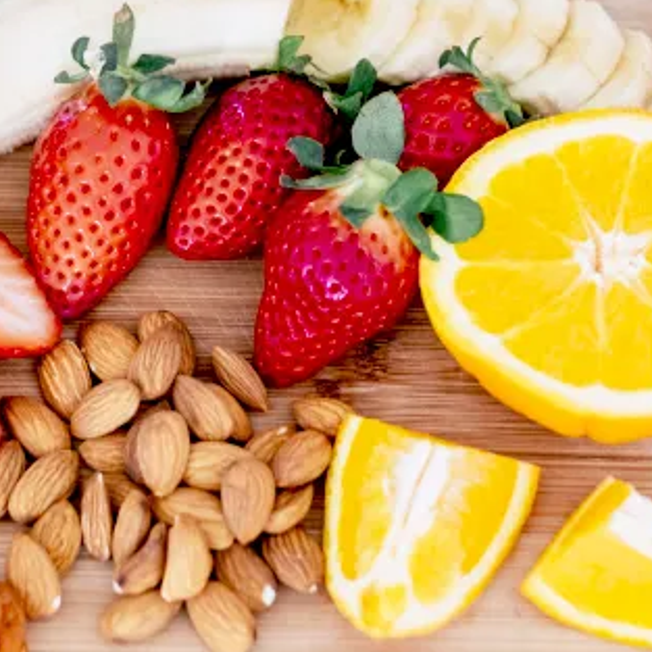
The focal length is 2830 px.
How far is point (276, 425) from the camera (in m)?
0.61
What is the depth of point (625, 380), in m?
0.58
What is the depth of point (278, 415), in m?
0.61
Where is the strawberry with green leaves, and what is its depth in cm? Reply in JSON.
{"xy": [103, 169], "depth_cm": 59.7}
